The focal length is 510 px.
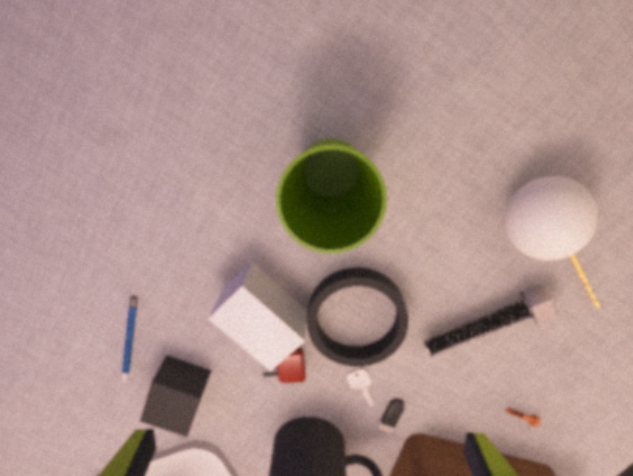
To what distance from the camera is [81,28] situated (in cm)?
40.7

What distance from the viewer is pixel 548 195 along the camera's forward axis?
388 millimetres

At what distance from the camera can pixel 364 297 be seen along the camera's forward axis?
0.477 meters

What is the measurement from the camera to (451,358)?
0.497m

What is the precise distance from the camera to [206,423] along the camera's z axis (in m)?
0.532

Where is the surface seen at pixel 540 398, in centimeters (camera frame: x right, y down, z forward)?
(22.7, 16.5, 51.0)

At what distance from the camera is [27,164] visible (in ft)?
1.454

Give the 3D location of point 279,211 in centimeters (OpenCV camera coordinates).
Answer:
(-2.5, -1.7, 34.3)

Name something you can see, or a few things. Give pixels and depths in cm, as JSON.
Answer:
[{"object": "bolt", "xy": [512, 312], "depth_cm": 45.3}, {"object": "key", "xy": [360, 383], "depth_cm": 50.5}, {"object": "ball", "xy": [551, 217], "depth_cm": 38.3}, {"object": "block", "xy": [261, 316], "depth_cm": 42.3}, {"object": "cup", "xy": [331, 197], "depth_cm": 44.1}, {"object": "plug", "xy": [290, 369], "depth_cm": 48.9}]

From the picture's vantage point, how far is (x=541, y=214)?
0.386 metres

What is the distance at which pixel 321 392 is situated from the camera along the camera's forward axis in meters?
0.514
